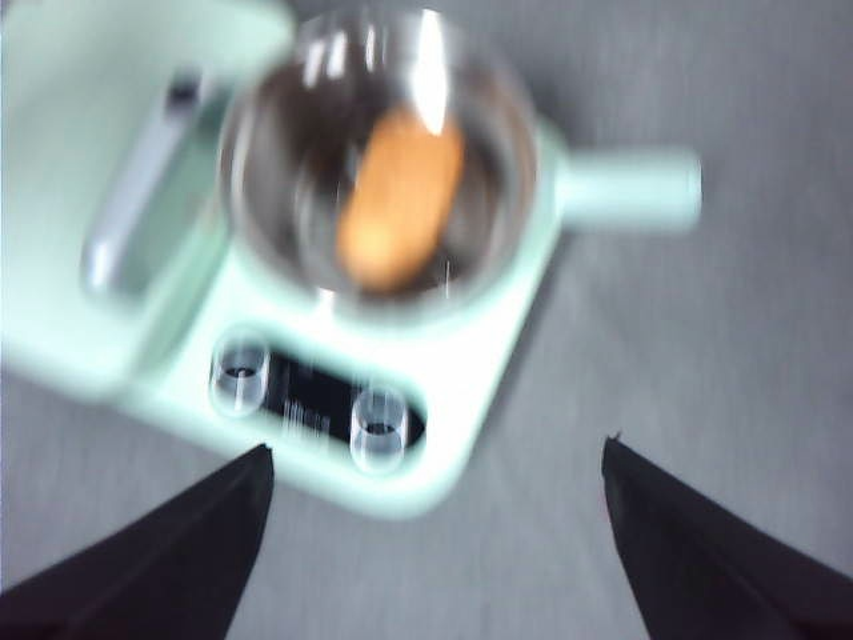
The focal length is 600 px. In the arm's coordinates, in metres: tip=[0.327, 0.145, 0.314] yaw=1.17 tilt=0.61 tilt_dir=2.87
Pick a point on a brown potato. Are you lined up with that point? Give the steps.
Brown potato: pixel (395, 214)
Going straight down, the gripper lands at: (474, 462)
Error right in the image ≈ -0.035 m
Error up in the image ≈ 0.118 m
Image right, in the arm's axes = (cos(yaw), sin(yaw)) = (cos(1.17), sin(1.17)) = (0.390, 0.921)
Image up, in the arm's axes = (-sin(yaw), cos(yaw)) = (-0.921, 0.390)
Move = error right * image right + error up * image up = -0.035 * (0.390, 0.921) + 0.118 * (-0.921, 0.390) = (-0.122, 0.014) m
Target = tip + move = (0.327, 0.145) + (-0.122, 0.014) = (0.205, 0.159) m
Length of the move = sqrt((-0.122)^2 + 0.014^2) = 0.123 m
Lined up (within 0.02 m)? 0.123 >= 0.02, so no
